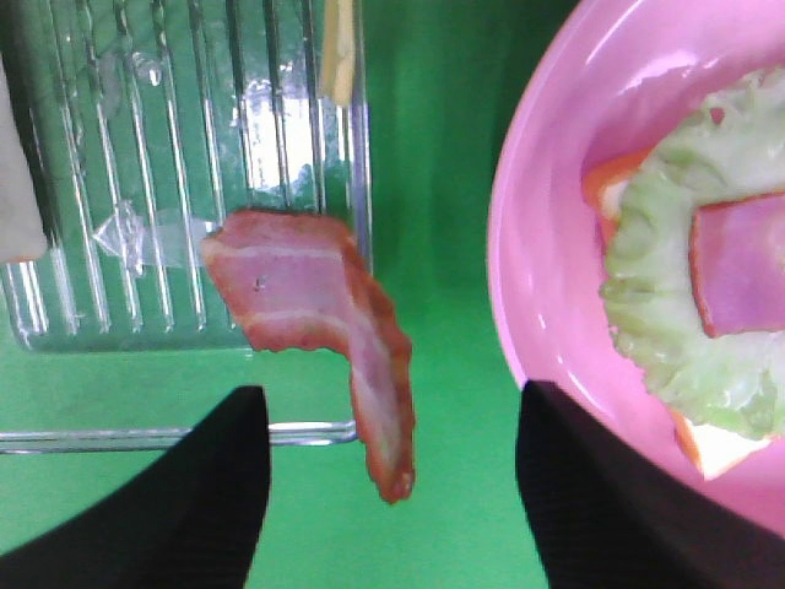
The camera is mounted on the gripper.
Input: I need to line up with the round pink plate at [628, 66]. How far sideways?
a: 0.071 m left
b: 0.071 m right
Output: b
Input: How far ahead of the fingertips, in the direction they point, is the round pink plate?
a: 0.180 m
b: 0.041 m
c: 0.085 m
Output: c
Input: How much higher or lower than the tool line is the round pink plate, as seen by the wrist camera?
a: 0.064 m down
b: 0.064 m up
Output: b
